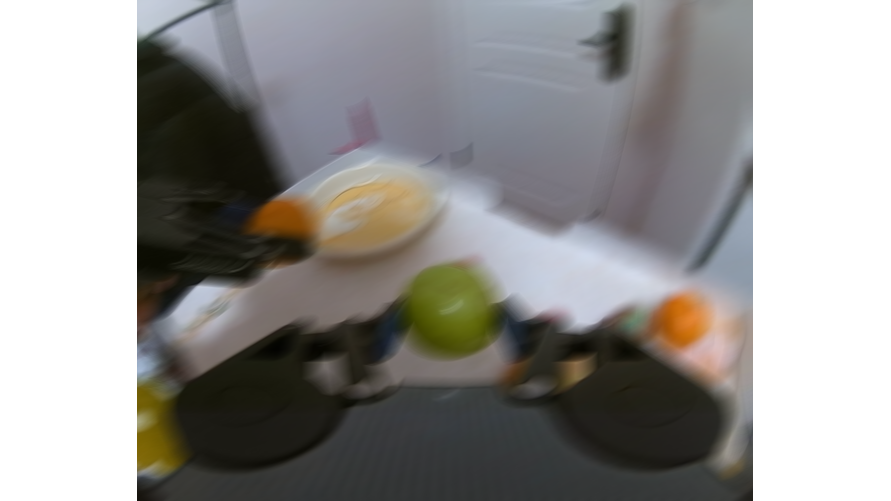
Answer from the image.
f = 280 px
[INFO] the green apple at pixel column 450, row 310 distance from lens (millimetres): 118
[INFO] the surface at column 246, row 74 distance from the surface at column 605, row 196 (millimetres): 1420
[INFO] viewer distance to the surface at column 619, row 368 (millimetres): 57
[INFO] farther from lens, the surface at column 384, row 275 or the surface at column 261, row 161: surface at column 261, row 161
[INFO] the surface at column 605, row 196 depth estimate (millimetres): 1139
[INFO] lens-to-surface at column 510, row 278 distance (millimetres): 305
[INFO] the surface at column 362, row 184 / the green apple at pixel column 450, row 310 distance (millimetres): 374
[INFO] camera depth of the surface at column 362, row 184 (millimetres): 445
